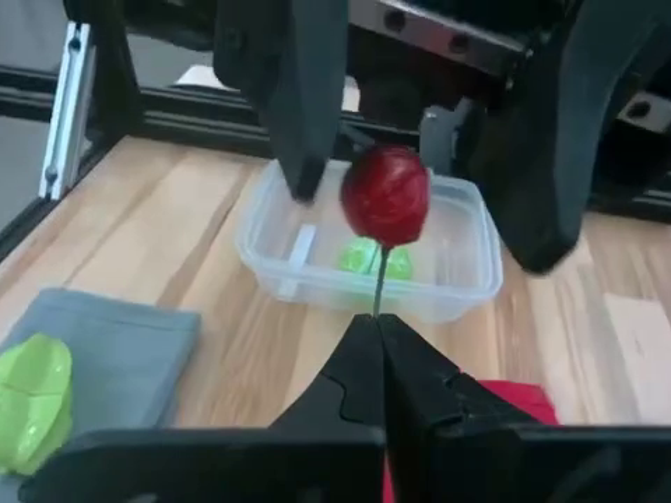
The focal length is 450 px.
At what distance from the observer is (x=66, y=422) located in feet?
0.778

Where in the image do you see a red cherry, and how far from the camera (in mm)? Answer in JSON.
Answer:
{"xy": [385, 194], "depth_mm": 97}

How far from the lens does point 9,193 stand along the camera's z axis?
383 mm

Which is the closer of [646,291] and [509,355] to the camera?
[509,355]

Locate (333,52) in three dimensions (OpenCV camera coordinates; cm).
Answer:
(0.0, -3.9, 8.8)

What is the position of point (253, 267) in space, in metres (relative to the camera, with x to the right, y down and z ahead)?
(-0.051, 0.010, 0.281)

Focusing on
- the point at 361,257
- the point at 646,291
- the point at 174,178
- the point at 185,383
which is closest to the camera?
the point at 185,383

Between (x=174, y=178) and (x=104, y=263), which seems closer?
(x=104, y=263)

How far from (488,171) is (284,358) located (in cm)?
20.3

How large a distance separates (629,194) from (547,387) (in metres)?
0.171

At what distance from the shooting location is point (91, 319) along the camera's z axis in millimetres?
285

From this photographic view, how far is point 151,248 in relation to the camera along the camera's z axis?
0.353 metres

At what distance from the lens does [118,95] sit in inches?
16.92

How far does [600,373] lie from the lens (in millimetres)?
302

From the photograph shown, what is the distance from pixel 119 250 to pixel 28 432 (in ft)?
0.531

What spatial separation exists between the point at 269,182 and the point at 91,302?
145mm

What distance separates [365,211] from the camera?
9.9cm

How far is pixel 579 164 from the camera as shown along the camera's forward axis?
0.091 metres

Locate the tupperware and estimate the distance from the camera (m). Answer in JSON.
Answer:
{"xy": [463, 273], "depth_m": 0.333}
